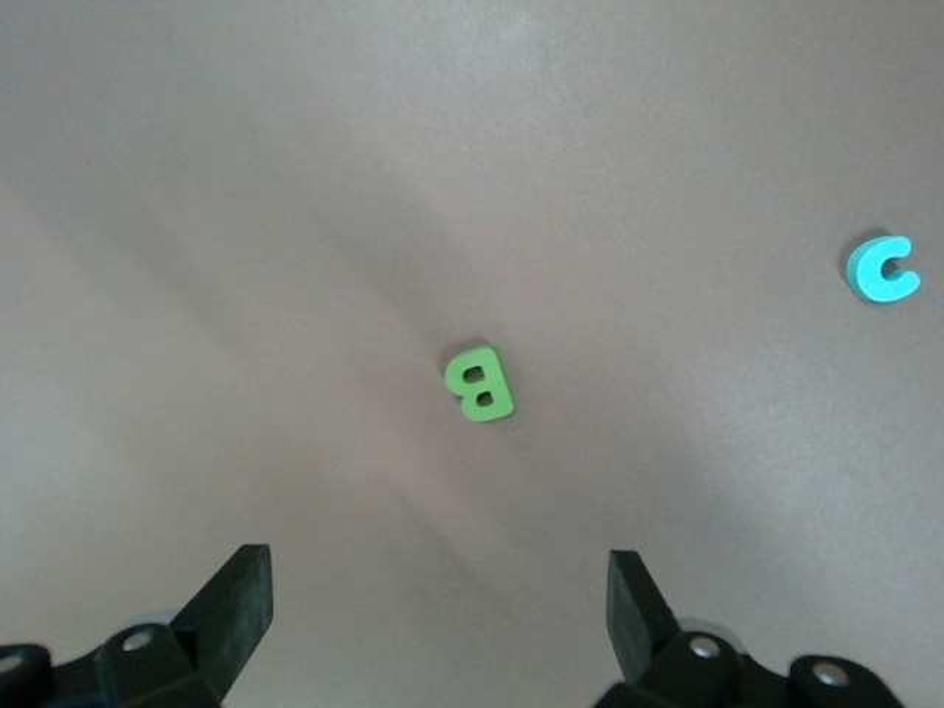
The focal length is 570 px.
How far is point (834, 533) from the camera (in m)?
0.257
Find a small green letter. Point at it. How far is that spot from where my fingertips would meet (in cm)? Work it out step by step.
Where the fingertips would meet: at (440, 576), depth: about 16.4 cm
Small green letter: at (477, 379), depth: about 25.2 cm
Ahead = object depth - fingertip depth = 25.2 - 16.4 = 8.8 cm
Right of the fingertips: about 1.1 cm
Down from the fingertips: about -5.4 cm
Straight-line distance = sqrt(ahead^2 + right^2 + down^2) = sqrt(8.8^2 + 1.1^2 + (-5.4)^2) = 10.4 cm
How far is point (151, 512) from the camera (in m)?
0.289
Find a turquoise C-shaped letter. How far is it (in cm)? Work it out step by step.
Location: (866, 279)
Opposite edges: (873, 240), (889, 301)
Span in pixels = sqrt((889 - 873)^2 + (301 - 240)^2) = 63 px
Real span: about 2.5 cm
Distance from the camera = focal length * real span / span in pixels = 570 * 2.5 / 63 = 22.6 cm
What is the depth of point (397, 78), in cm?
22.9
